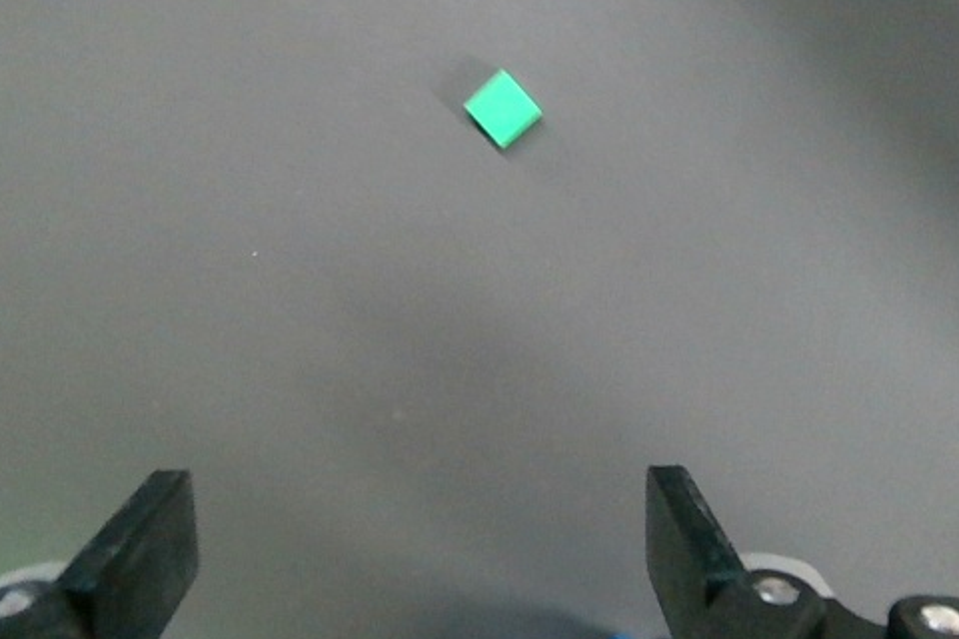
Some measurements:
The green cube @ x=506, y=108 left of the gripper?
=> nope
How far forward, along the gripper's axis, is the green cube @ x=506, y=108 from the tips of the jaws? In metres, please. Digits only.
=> 0.367
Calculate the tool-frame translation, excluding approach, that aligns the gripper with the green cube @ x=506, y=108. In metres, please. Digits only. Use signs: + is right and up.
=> [0.033, 0.109]
